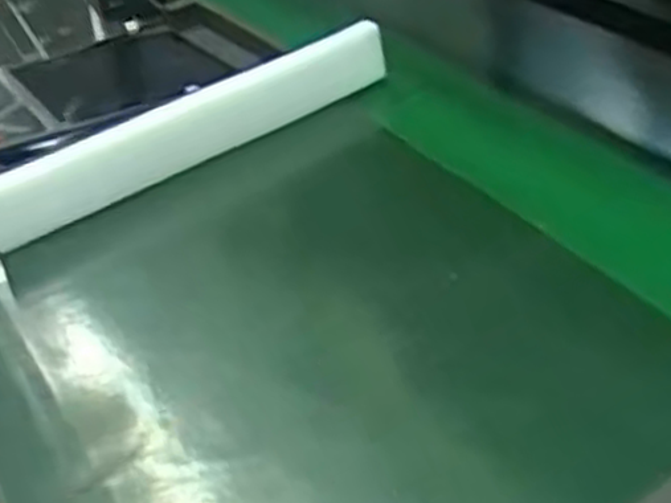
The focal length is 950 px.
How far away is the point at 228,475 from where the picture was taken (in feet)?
1.782

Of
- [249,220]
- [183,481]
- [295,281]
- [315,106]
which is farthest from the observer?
[315,106]

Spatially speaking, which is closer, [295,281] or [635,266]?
[295,281]

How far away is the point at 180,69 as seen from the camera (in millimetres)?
993

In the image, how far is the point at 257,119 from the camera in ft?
2.749

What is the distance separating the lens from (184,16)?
0.985 meters

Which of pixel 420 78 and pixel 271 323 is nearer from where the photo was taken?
pixel 271 323

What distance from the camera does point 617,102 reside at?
117.0cm

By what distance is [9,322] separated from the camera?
0.683 m

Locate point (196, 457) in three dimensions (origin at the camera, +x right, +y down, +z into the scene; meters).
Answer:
(-0.080, 0.119, 0.557)

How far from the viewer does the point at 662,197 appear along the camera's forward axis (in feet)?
2.620

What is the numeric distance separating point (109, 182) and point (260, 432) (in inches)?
11.80

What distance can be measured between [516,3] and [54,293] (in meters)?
0.685

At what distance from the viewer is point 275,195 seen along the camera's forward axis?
803 mm

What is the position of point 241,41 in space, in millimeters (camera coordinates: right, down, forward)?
(-96, -217, 997)

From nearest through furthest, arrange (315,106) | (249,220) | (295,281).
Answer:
(295,281)
(249,220)
(315,106)

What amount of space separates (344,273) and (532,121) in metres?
0.265

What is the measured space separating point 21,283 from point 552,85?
2.368 ft

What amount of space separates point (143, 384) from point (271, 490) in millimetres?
134

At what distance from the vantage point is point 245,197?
0.806 metres

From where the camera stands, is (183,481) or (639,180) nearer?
(183,481)

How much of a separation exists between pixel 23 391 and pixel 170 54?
0.470m

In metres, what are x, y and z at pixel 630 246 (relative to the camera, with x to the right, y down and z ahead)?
(0.260, -0.004, 0.820)
